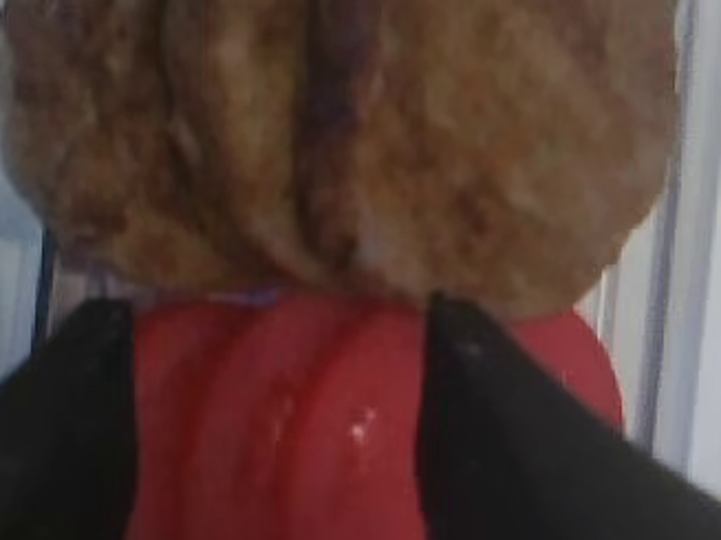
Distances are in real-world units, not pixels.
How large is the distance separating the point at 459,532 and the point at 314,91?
0.263 ft

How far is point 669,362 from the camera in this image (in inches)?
9.67

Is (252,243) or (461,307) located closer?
(461,307)

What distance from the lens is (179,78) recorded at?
161mm

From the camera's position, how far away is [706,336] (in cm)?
24.5

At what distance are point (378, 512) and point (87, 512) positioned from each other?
0.380 feet

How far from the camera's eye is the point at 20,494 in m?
0.077

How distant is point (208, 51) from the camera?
0.516ft

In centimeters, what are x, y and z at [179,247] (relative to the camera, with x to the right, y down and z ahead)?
(-3.0, -0.4, 17.5)

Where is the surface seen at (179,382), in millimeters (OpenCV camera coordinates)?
(-32, 20, 189)

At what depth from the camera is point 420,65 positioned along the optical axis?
0.167 m

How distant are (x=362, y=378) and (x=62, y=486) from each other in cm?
11.6

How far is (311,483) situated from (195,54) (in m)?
0.083

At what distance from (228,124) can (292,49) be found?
15 mm

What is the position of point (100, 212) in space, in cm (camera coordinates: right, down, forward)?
(-3.9, -0.9, 16.1)

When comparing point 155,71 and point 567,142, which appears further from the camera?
point 567,142

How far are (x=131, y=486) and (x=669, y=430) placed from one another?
0.160 metres

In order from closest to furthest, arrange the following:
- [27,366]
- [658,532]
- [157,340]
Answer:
[658,532] < [27,366] < [157,340]

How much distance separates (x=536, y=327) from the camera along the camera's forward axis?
22.3cm

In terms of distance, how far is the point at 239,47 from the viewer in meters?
0.158

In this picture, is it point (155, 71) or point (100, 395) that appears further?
point (155, 71)

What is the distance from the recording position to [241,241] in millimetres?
175

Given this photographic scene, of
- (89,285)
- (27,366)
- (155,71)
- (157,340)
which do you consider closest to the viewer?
(27,366)
